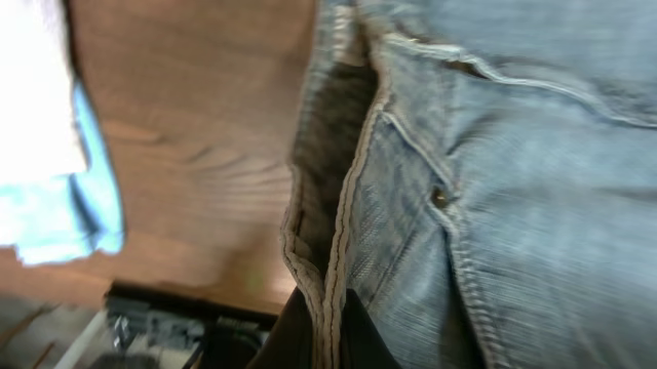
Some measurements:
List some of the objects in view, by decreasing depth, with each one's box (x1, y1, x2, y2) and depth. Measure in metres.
- light blue cloth: [0, 83, 124, 265]; 0.304 m
- white cloth: [0, 0, 86, 184]; 0.264 m

